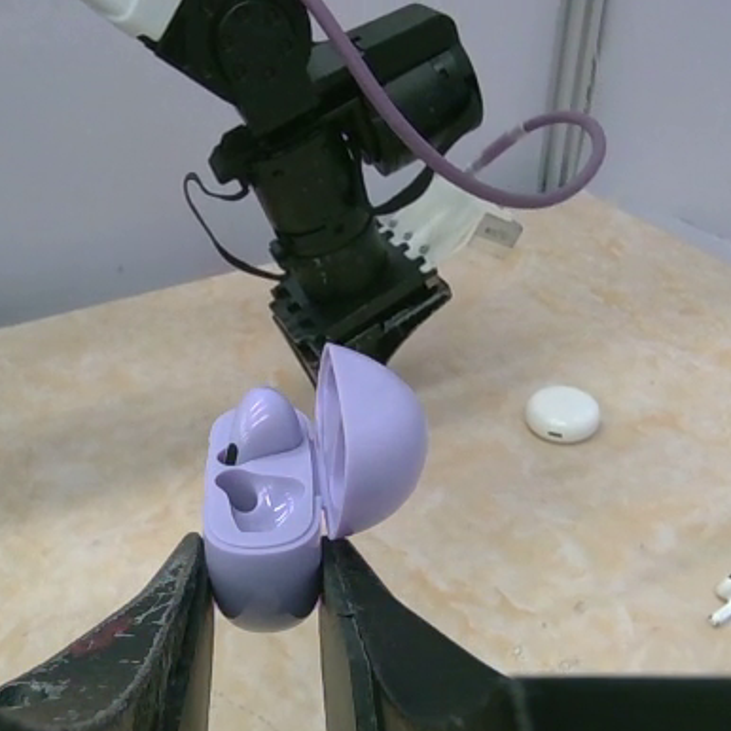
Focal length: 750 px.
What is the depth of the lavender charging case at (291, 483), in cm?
13.1
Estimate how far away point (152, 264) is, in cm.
77.3
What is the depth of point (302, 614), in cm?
13.0
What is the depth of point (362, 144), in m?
0.394
